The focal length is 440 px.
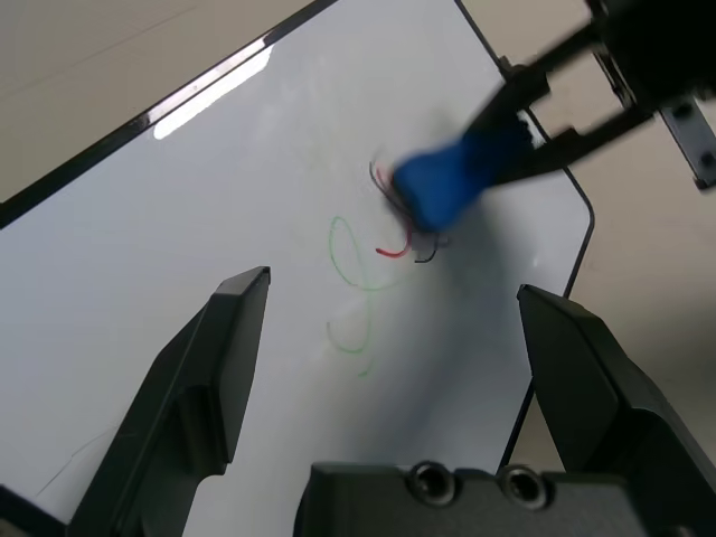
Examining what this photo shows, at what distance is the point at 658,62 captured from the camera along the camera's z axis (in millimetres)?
168

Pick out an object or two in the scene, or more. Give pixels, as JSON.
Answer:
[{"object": "eraser", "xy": [439, 180]}]

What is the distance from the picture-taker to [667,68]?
0.548ft

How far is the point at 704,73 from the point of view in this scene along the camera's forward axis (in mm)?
163
